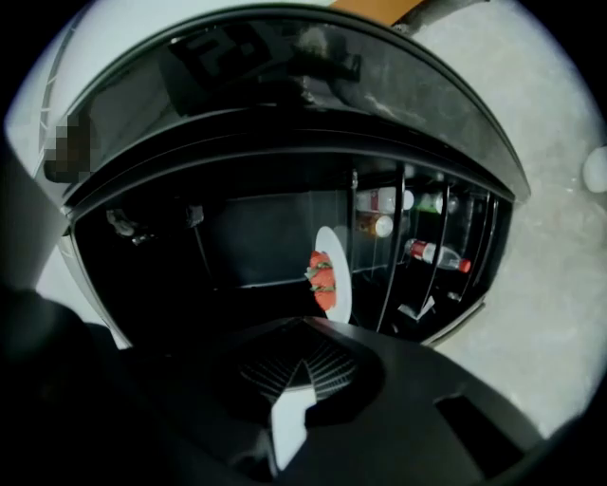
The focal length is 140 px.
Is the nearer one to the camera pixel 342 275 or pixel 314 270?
pixel 342 275

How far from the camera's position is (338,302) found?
0.605ft

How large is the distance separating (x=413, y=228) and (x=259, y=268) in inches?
21.68

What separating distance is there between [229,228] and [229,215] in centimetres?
3.4

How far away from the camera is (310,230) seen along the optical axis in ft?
1.295

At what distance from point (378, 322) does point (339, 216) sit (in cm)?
27.5

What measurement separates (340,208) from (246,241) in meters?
0.280

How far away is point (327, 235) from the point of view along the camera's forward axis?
20.8 centimetres

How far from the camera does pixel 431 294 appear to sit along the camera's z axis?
0.292 m

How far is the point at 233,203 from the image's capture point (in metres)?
0.351

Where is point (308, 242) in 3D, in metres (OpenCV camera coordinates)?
(0.015, -0.002, 0.408)

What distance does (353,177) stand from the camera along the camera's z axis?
0.138m

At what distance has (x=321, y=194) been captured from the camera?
36.6 cm

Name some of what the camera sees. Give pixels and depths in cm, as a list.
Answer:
- boxy black fridge (237,247): 38.9 cm

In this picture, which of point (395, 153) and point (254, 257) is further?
point (254, 257)

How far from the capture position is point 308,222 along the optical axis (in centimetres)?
38.7

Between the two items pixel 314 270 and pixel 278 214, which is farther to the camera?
pixel 278 214

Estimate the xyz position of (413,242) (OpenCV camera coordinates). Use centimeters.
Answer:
(37.5, -0.2, 42.3)
